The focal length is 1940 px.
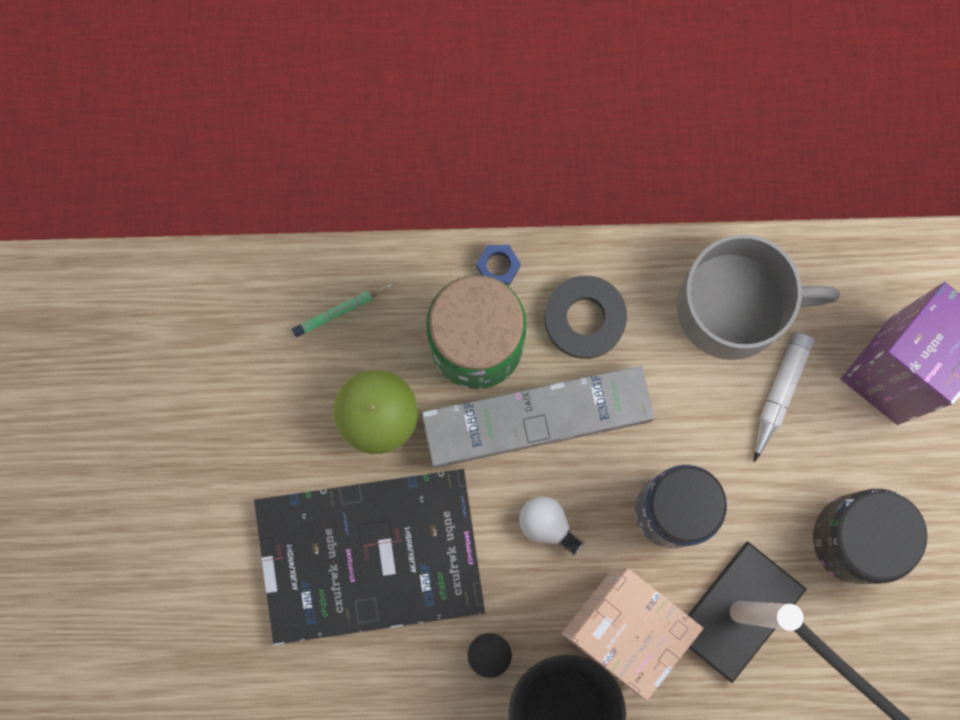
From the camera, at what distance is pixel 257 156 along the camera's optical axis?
7.882 ft

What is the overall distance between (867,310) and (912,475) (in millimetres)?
143

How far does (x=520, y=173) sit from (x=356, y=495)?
88.2 cm

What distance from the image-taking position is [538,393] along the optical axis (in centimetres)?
158.6

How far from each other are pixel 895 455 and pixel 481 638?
14.85 inches

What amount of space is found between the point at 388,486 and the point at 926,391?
44.4cm

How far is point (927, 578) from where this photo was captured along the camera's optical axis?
1604mm

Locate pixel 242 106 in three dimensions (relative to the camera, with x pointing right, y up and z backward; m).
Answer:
(-0.295, 0.315, -2.410)

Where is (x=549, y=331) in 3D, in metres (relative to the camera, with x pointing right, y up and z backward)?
(0.058, 0.024, -1.609)

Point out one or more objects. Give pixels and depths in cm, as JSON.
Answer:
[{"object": "ball", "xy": [489, 655], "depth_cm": 156.1}, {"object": "jar", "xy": [681, 507], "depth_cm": 148.0}]

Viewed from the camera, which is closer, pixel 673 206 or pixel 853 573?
pixel 853 573

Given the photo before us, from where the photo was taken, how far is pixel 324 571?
159.4 centimetres

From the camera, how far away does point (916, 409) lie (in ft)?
4.989

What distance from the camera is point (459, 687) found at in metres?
1.595

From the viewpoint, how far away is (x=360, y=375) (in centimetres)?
157.7

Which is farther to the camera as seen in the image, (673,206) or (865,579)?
(673,206)

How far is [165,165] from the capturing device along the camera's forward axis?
2401mm

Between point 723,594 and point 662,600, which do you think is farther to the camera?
point 723,594
